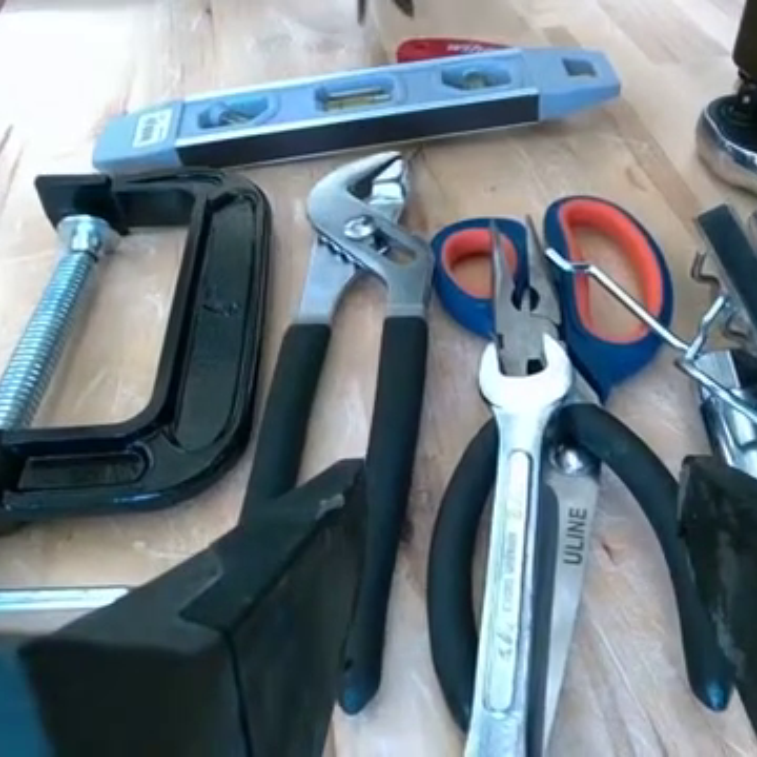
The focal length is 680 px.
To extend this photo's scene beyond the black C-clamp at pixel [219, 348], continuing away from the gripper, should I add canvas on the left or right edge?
left
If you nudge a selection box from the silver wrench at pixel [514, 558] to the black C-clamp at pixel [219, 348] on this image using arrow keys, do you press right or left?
left
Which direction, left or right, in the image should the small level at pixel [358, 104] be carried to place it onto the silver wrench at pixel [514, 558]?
right
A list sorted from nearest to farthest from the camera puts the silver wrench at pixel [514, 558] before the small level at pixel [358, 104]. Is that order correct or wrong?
correct
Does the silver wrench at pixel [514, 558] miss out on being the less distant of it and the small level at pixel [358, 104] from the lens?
no
